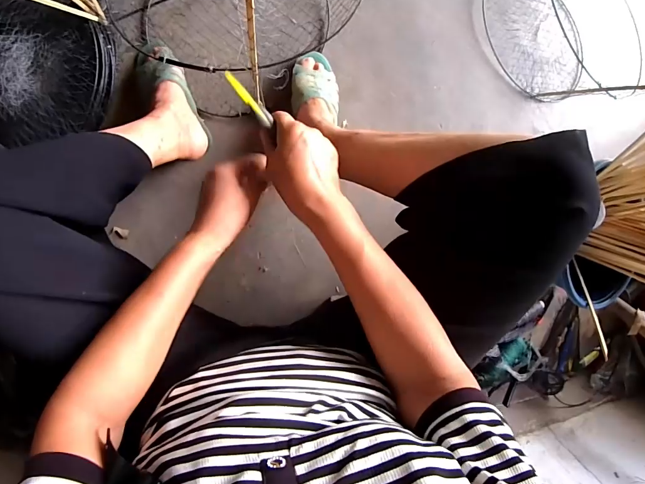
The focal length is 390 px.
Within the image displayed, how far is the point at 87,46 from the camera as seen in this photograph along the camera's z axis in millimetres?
461

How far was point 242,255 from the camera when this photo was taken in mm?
667

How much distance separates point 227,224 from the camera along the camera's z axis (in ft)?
1.217

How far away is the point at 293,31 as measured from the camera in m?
0.606

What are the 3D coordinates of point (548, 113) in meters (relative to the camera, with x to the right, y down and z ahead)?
(0.551, -0.296, 0.774)

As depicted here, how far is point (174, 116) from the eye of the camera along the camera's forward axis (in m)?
0.528

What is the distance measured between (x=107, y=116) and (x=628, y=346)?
1.408m

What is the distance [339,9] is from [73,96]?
0.483m

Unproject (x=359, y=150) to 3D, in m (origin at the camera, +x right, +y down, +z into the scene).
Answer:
(0.051, -0.123, 0.513)

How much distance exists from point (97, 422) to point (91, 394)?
0.084 feet

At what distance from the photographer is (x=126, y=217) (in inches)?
24.40

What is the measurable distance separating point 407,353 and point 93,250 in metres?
0.323

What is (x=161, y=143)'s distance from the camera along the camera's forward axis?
1.654ft

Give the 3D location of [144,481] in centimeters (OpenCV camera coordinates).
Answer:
(-11.8, 17.0, 21.0)

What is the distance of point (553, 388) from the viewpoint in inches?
31.86

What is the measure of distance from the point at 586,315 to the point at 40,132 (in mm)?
1312

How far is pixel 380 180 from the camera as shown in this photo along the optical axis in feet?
1.623
